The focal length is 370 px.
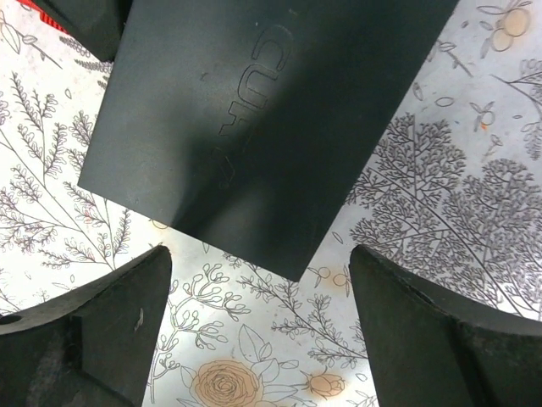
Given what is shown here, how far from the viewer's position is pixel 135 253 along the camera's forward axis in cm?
18.1

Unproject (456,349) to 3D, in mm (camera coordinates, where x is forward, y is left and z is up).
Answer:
(69, -35, -28)

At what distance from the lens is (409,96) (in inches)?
6.09

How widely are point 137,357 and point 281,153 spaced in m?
0.081

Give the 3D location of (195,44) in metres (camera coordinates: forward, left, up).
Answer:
(0.124, 0.026, 0.054)

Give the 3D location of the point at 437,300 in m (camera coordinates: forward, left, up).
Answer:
(0.088, -0.040, -0.023)

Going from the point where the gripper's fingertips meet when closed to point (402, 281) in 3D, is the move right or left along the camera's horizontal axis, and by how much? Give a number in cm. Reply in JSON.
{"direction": "right", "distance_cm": 4.1}

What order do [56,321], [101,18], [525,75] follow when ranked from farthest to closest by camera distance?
[525,75], [101,18], [56,321]

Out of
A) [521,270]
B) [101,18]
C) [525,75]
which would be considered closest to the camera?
[101,18]

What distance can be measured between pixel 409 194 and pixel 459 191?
22 mm

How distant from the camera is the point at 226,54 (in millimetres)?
124

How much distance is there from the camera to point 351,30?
0.121 m

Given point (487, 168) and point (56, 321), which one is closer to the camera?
point (56, 321)

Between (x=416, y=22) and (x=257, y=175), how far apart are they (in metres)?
0.072

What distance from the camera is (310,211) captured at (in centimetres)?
13.8

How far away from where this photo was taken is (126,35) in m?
0.126

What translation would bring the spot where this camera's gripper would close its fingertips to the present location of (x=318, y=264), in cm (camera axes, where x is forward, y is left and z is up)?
(3.2, -2.8, -1.0)

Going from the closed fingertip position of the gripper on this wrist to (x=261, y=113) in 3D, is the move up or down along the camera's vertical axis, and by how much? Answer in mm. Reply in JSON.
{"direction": "up", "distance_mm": 52}

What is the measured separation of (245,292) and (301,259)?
0.166 feet

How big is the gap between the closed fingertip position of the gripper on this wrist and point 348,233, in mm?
49

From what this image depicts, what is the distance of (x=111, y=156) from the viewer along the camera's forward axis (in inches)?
5.43

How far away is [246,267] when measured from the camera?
0.598ft

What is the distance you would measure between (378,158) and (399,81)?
0.151 ft

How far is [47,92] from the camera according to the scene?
0.158m

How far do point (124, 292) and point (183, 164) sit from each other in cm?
5.4

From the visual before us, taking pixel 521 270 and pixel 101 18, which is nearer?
pixel 101 18

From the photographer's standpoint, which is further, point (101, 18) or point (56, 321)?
point (101, 18)
